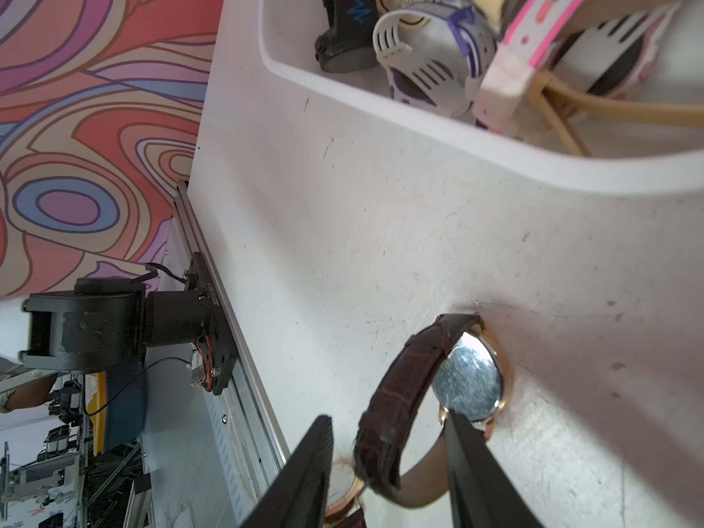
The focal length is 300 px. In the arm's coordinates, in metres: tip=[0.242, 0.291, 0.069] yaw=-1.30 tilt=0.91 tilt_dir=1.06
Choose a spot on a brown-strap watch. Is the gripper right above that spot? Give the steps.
Brown-strap watch: pixel (470, 381)
Going straight down, the gripper lands at: (396, 430)
Error right in the picture ≈ 0.000 m
Error up in the picture ≈ 0.005 m
Picture right, in the arm's axes = (cos(yaw), sin(yaw)) = (cos(-1.30), sin(-1.30)) = (0.267, -0.964)
Picture up, in the arm's axes = (-sin(yaw), cos(yaw)) = (0.964, 0.267)
Move = error right · picture right + error up · picture up = 0.000 · (0.267, -0.964) + 0.005 · (0.964, 0.267) = (0.005, 0.001) m
New position = tip + move = (0.242, 0.291) + (0.005, 0.001) = (0.247, 0.292) m
Length of the move = √(0.005² + 0.001²) = 0.005 m
Lined up (within 0.02 m)? 0.005 < 0.02, so yes
